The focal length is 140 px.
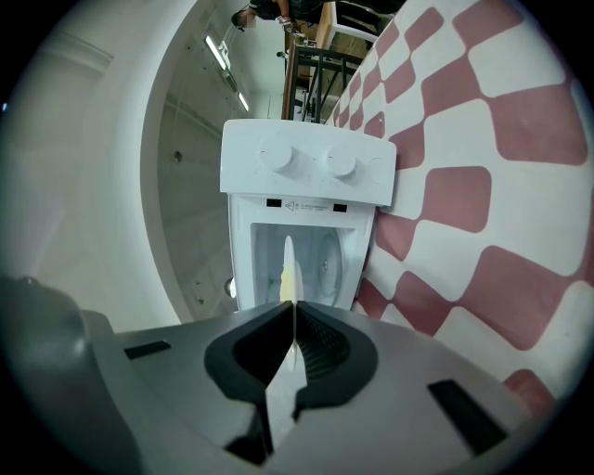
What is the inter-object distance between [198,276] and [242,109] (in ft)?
18.657

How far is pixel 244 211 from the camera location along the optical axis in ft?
0.673

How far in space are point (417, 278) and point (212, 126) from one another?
4701mm

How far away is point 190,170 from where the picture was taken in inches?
100.80

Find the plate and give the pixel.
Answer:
(289, 270)

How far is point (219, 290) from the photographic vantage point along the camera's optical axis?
13.166ft

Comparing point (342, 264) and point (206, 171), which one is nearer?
point (342, 264)

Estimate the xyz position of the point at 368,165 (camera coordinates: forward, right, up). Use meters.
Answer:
(0.167, 0.096, 0.093)

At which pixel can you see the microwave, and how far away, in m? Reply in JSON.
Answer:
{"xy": [306, 176], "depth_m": 0.166}

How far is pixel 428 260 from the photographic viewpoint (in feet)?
0.432

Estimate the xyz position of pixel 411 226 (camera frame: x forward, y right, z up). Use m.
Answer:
(0.161, 0.155, 0.011)

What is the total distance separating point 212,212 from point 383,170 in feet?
14.446

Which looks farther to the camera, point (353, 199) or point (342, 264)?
point (342, 264)

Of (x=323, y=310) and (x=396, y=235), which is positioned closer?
(x=323, y=310)

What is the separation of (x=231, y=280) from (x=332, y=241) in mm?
3283

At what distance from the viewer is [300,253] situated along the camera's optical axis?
516 mm

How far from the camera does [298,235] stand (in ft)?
1.622

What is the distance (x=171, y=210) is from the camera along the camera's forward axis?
2.169 m

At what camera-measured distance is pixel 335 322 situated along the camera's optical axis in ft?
0.240
